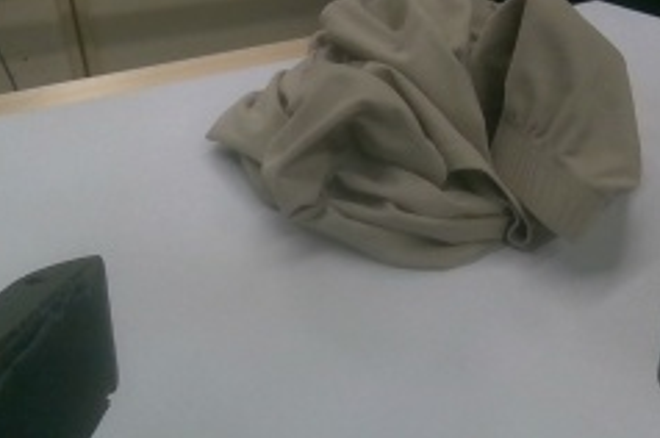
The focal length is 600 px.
Not the length, the width: how wide is the garment? Around 0.149 m
